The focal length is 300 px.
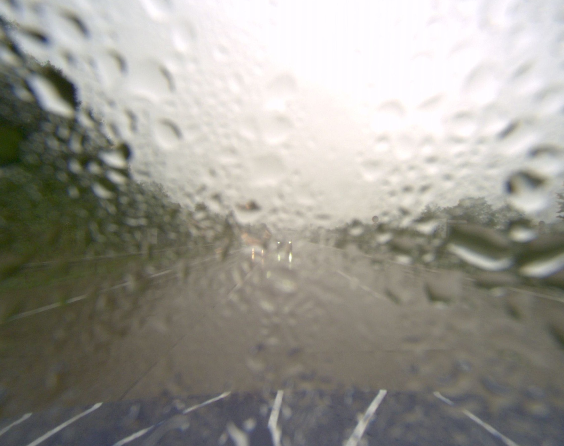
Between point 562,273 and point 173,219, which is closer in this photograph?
point 562,273

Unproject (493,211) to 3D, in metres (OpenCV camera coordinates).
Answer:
(38.87, -1.97, 56.10)

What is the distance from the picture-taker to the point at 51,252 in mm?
18491

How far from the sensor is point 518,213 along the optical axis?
50.2 metres

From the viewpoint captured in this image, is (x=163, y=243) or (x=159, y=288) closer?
(x=159, y=288)

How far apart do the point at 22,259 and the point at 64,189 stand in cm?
2074

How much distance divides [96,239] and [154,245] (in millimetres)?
7178

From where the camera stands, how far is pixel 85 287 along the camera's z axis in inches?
419

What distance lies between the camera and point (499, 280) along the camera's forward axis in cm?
981

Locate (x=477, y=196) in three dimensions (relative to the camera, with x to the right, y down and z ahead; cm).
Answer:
(3782, -507, 5923)

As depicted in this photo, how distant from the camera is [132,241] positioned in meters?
28.3

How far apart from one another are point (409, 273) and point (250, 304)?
767 cm

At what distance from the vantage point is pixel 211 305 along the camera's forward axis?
742 centimetres

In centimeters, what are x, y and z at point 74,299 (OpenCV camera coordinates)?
(-593, 218, 851)

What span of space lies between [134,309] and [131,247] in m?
23.2

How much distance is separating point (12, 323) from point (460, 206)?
66416 mm

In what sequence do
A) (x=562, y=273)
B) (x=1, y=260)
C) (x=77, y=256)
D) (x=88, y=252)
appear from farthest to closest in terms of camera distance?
1. (x=88, y=252)
2. (x=77, y=256)
3. (x=1, y=260)
4. (x=562, y=273)

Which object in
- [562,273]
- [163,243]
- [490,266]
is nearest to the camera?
[562,273]

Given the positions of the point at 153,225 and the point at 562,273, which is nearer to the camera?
the point at 562,273

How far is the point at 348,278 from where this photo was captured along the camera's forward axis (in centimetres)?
1123

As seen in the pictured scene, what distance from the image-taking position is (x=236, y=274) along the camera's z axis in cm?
1327

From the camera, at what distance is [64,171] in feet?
124

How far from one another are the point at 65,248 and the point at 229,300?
17.5 m
